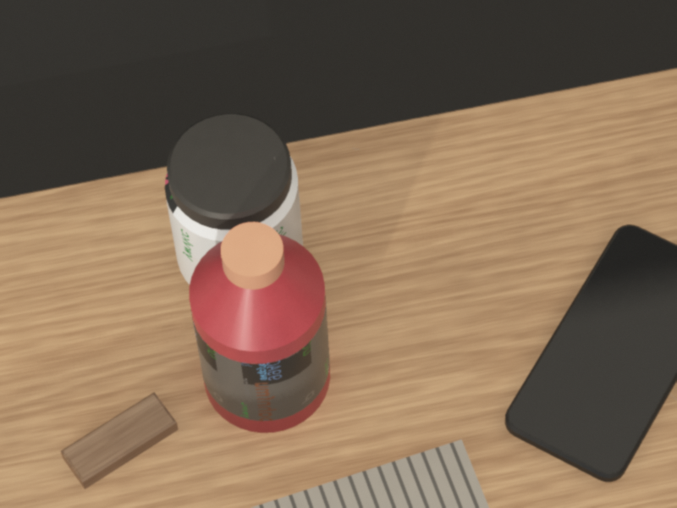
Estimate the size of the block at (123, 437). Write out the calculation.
True size ≈ 5.8 cm
Edges: (72, 470), (167, 409)
Apparent size = sqrt((167 - 72)^2 + (470 - 409)^2) = 113 px
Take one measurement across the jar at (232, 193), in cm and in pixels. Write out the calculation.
True size ≈ 6.8 cm
Edges: (168, 205), (297, 182)
Apparent size = sqrt((297 - 168)^2 + (205 - 182)^2) = 131 px
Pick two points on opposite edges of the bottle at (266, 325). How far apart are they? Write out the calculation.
True size ≈ 6.5 cm
Edges: (196, 338), (325, 316)
Apparent size = sqrt((325 - 196)^2 + (338 - 316)^2) = 131 px
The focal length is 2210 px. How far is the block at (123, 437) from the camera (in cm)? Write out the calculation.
Depth = focal length * true size / apparent size = 2210 * 5.8 / 113 = 113.4 cm
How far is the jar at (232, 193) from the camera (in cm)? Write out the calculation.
Depth = focal length * true size / apparent size = 2210 * 6.8 / 131 = 114.7 cm
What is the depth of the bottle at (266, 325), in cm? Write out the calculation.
Depth = focal length * true size / apparent size = 2210 * 6.5 / 131 = 109.7 cm
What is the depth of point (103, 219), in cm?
122.7
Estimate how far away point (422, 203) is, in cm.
122.7
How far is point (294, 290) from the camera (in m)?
1.076
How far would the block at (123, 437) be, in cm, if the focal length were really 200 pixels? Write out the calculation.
Depth = focal length * true size / apparent size = 200 * 5.8 / 113 = 10.3 cm
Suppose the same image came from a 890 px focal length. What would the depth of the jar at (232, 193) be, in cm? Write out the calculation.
Depth = focal length * true size / apparent size = 890 * 6.8 / 131 = 46.2 cm
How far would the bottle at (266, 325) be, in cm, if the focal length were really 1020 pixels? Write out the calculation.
Depth = focal length * true size / apparent size = 1020 * 6.5 / 131 = 50.6 cm
